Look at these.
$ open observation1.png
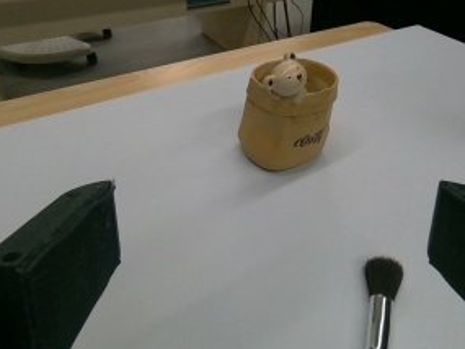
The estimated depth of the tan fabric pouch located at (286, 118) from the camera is twenty-nine centimetres.
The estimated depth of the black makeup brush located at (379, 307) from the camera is twenty-two centimetres.
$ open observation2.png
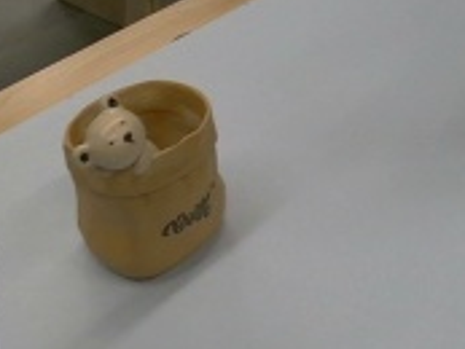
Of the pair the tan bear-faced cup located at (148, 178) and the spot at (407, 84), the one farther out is the spot at (407, 84).
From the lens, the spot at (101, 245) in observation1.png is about eight centimetres away.
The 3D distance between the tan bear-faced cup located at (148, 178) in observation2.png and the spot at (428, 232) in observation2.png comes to sixteen centimetres.
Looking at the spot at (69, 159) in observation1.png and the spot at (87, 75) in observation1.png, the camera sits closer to the spot at (69, 159) in observation1.png.
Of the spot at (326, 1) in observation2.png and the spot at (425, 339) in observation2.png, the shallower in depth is the spot at (425, 339) in observation2.png.
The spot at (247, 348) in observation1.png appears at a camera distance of twenty-one centimetres.
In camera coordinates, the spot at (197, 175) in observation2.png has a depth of thirty centimetres.
